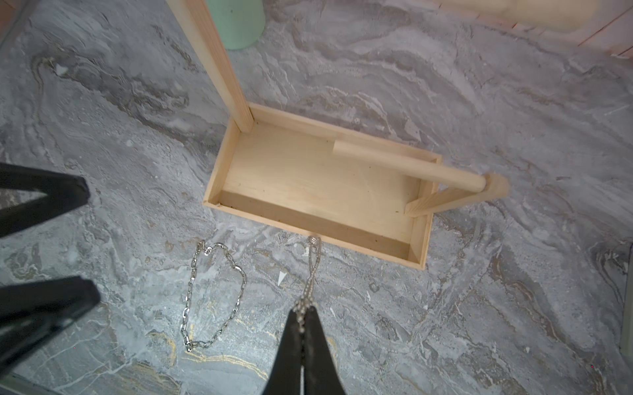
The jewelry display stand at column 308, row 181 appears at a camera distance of 33.9 cm.
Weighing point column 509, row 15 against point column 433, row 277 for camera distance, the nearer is point column 433, row 277.
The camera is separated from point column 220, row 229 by 32.9 cm.
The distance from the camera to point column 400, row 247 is 32.1 cm.
